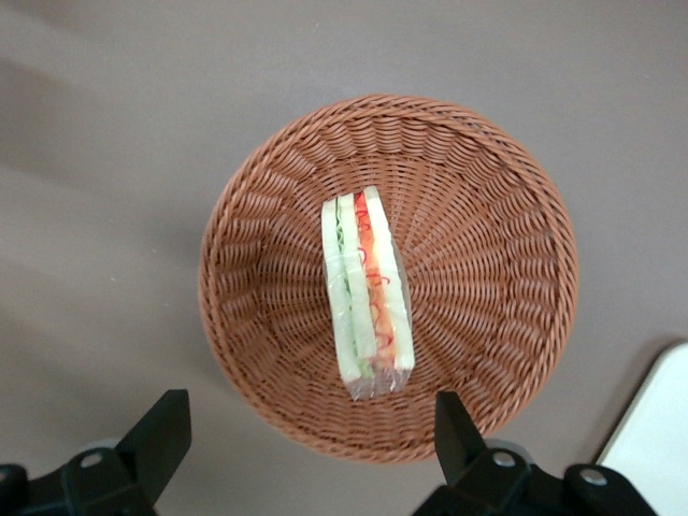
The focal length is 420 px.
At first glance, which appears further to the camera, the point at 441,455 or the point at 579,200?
the point at 579,200

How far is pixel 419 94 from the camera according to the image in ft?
1.146

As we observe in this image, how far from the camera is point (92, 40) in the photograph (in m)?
0.344

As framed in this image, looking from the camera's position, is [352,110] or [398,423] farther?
[398,423]

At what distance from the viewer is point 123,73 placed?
34.8cm

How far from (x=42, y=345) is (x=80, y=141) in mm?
194

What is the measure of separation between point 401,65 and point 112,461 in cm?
34.0

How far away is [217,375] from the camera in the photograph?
1.291ft

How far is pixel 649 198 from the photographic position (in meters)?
0.362

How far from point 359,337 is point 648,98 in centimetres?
31.8

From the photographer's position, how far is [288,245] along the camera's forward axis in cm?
36.0

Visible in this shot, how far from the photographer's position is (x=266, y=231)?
358mm

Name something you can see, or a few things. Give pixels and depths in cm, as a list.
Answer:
- round reddish-brown wicker basket [484, 269]: 35.9 cm
- sandwich [366, 296]: 27.8 cm
- cream tray [656, 430]: 39.6 cm

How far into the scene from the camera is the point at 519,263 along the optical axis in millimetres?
352

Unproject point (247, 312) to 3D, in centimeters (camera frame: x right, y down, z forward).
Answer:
(-8.5, 4.2, 35.8)

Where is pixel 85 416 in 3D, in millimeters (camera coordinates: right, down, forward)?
(-254, 148, 402)

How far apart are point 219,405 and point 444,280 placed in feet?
0.796

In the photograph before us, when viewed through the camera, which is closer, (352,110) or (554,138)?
(352,110)
